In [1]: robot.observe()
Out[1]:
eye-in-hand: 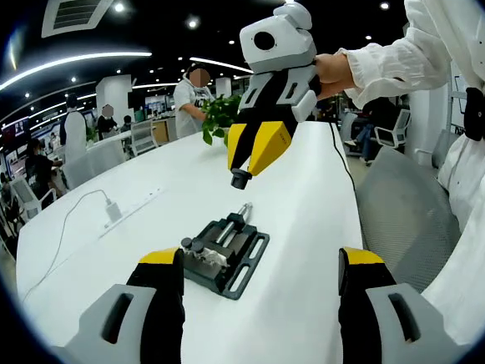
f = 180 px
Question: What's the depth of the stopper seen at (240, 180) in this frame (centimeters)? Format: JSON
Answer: {"answer_cm": 14.7}

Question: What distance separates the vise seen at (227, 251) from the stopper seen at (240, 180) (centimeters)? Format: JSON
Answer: {"answer_cm": 15.7}

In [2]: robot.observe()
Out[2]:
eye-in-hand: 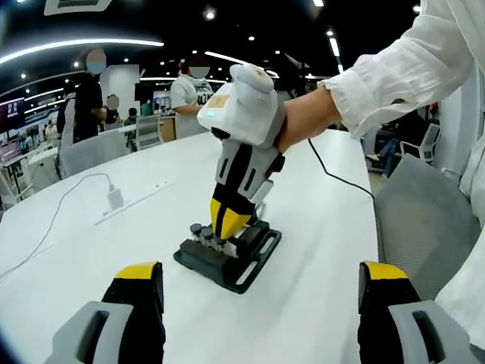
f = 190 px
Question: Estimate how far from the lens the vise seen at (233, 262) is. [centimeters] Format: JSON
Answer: {"answer_cm": 25.1}

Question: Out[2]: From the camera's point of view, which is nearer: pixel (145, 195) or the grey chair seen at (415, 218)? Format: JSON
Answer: {"answer": "grey chair seen at (415, 218)"}

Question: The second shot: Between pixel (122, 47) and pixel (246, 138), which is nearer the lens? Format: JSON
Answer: {"answer": "pixel (246, 138)"}

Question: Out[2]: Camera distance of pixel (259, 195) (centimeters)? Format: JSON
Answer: {"answer_cm": 21.8}

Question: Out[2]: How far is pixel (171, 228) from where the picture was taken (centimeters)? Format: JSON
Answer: {"answer_cm": 37.7}

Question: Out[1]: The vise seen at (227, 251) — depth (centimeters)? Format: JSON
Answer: {"answer_cm": 25.8}

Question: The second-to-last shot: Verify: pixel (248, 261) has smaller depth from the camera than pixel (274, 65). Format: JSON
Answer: {"answer": false}

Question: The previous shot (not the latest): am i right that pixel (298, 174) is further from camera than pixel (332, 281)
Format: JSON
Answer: {"answer": true}

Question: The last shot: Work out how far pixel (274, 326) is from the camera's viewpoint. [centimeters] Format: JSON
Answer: {"answer_cm": 18.1}

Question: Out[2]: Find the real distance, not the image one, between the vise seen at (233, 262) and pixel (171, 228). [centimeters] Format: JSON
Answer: {"answer_cm": 18.6}

